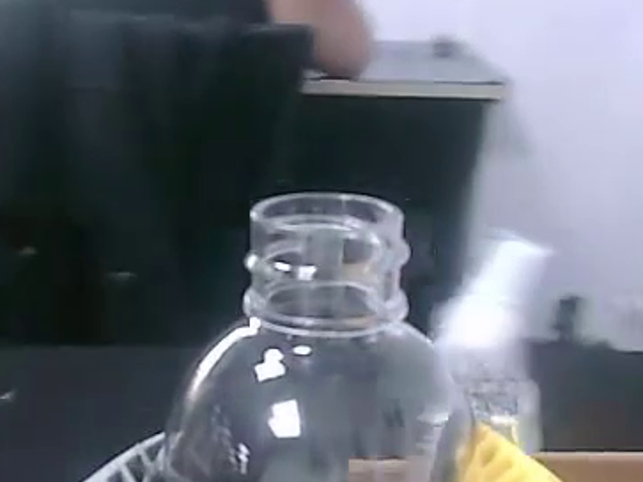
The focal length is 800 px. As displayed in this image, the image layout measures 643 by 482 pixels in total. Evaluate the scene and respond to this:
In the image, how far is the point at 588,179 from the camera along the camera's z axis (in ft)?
5.44

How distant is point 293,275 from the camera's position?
0.331 ft

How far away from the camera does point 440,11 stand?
1.72 meters

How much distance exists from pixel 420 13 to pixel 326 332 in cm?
170.9

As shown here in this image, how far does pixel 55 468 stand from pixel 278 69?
35.7 centimetres

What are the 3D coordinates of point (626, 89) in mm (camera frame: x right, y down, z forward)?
(570, -281, 1558)

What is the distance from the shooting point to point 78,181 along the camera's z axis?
57.6 cm

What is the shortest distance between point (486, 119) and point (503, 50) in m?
0.18

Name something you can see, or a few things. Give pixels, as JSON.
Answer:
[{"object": "clear plastic bottle", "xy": [321, 422]}]

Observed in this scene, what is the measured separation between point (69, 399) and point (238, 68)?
0.29 meters

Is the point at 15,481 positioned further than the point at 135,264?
No

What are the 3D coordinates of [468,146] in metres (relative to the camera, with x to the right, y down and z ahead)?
(0.289, -0.185, 1.617)

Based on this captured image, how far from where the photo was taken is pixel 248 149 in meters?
0.63

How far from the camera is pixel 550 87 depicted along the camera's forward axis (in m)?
1.67

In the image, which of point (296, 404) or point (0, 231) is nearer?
point (296, 404)

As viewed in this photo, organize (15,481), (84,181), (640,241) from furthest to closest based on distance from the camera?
1. (640,241)
2. (84,181)
3. (15,481)

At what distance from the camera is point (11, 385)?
42.5 centimetres

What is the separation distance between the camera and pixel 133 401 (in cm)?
41.5
